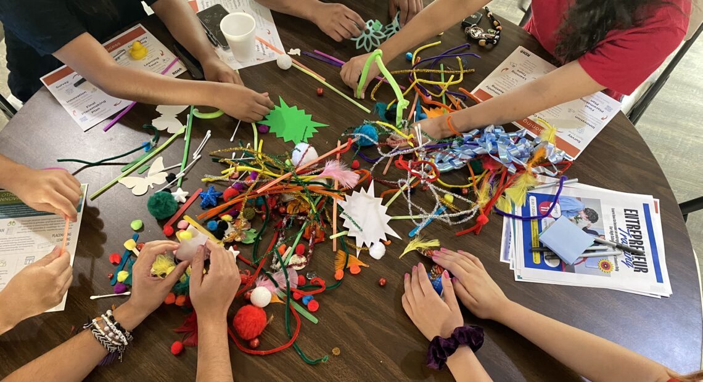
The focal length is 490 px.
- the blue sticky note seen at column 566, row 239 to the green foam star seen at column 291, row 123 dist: 58.0 centimetres
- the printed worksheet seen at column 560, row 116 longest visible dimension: 26.5 centimetres
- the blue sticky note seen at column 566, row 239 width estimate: 8.6 centimetres
